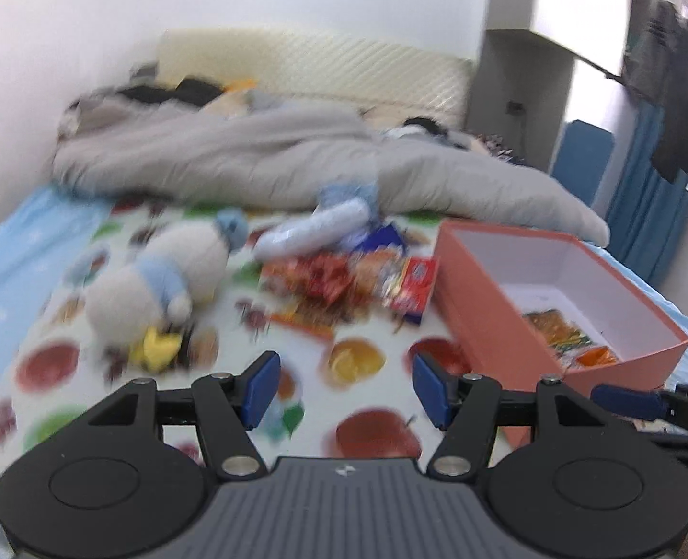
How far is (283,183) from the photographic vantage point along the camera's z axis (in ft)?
2.427

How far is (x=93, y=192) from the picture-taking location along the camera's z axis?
2.277ft

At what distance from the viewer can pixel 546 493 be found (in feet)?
0.153

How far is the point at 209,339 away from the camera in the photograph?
42.7cm

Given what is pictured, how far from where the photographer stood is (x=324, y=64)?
1686 millimetres

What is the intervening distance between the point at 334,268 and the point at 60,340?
409mm

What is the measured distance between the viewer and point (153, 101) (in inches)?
47.04

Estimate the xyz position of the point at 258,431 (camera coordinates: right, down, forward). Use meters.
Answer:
(-0.084, 0.149, 0.323)

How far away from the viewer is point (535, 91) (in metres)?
1.756

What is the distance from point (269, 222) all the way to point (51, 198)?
25.29 inches

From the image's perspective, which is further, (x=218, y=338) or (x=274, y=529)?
(x=218, y=338)

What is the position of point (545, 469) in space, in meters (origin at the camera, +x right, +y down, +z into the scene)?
(0.038, 0.036, 0.053)

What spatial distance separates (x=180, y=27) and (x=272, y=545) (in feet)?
7.409

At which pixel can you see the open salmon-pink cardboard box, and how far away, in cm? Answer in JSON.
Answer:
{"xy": [472, 281], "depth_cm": 44.4}

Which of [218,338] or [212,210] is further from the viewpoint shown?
[212,210]

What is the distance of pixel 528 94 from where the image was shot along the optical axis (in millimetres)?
1834

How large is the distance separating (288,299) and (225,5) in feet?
6.273

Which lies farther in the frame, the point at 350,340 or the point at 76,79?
the point at 76,79
